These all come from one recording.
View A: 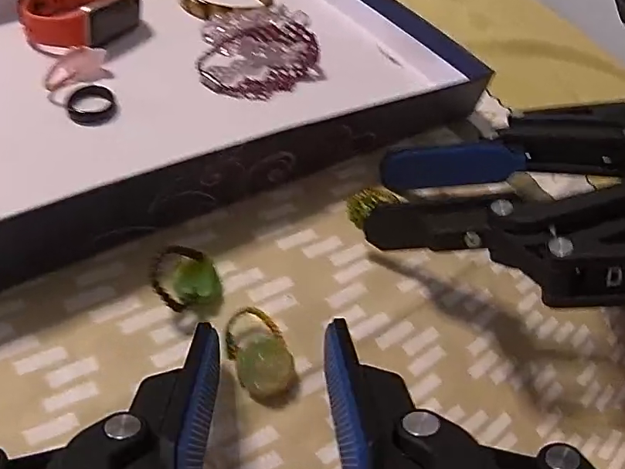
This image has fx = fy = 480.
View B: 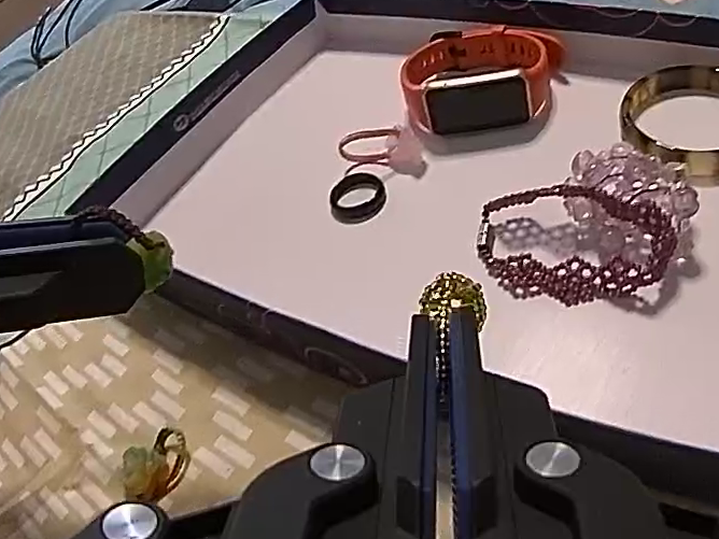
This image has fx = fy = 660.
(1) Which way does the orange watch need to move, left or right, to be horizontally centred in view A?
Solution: right
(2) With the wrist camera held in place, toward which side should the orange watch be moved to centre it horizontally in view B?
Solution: left
